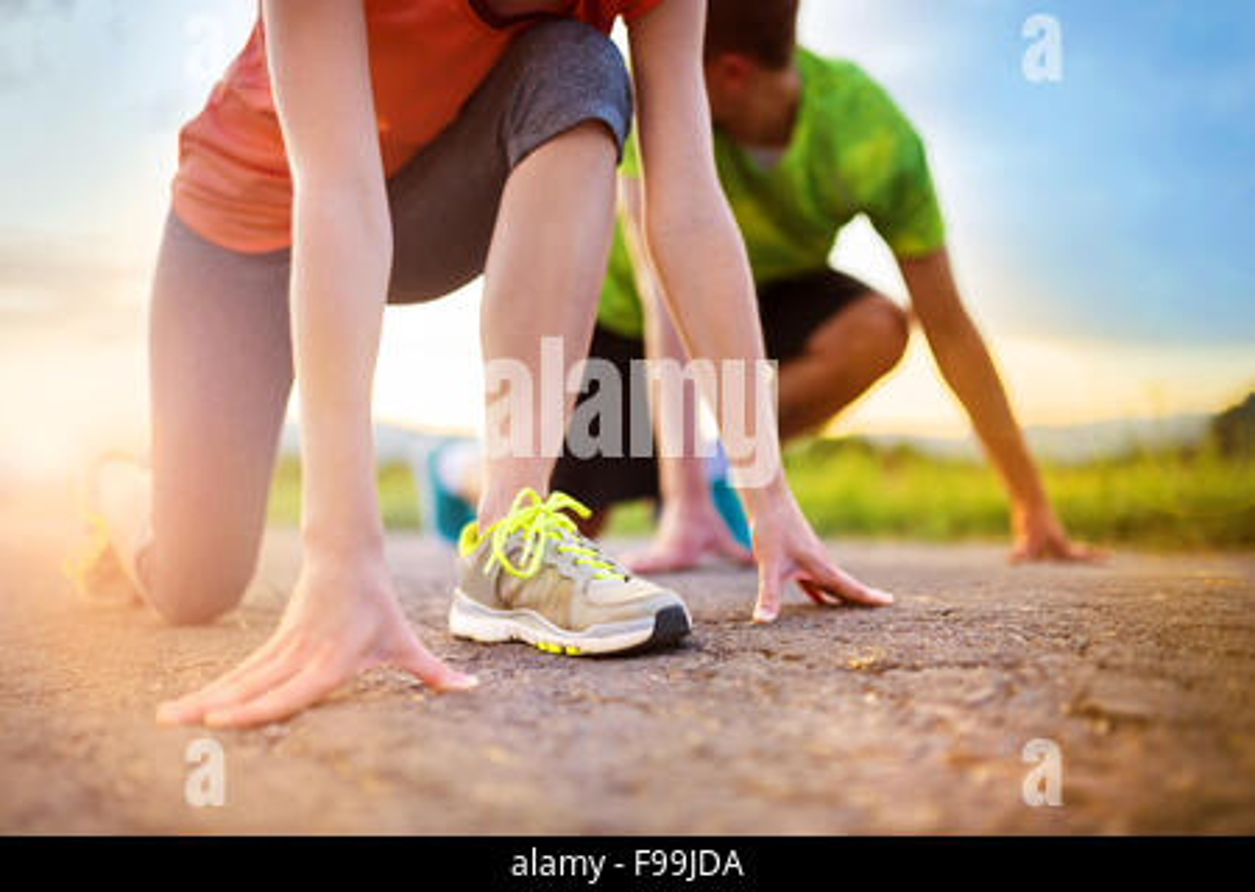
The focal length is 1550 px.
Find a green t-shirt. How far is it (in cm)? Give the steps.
Pixel: (810, 185)
Edge pixels: (598, 308), (913, 132)
Size in pixels = √((913 - 598)² + (308 - 132)²) = 361 px
Actual size ≈ 40.7 cm
Distance = focal length × actual size / size in pixels = 1550 × 40.7 / 361 = 174.8 cm
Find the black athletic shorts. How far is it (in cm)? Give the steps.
Pixel: (782, 344)
Edge pixels: (550, 486), (843, 274)
Size in pixels = √((843 - 550)² + (486 - 274)²) = 362 px
Actual size ≈ 45.5 cm
Distance = focal length × actual size / size in pixels = 1550 × 45.5 / 362 = 194.8 cm
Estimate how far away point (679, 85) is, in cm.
114.0
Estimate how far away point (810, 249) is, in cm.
188.1
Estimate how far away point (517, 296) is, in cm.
109.1
